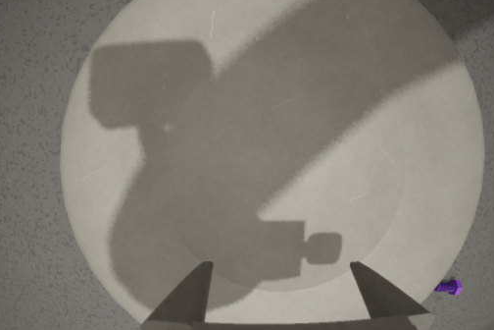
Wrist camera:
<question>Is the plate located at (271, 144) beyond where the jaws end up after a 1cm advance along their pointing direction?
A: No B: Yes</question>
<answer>B</answer>
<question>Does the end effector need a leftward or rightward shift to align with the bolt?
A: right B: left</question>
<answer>A</answer>
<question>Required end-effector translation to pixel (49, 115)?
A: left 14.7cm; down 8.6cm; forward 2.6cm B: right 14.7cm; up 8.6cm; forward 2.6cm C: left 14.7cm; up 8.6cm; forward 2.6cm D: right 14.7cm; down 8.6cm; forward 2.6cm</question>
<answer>C</answer>
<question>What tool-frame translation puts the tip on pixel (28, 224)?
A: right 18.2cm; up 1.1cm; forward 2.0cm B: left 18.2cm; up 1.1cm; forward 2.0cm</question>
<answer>B</answer>
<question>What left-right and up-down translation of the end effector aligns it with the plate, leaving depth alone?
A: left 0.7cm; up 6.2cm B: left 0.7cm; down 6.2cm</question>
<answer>A</answer>
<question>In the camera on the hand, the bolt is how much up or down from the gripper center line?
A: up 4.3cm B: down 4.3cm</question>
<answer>B</answer>
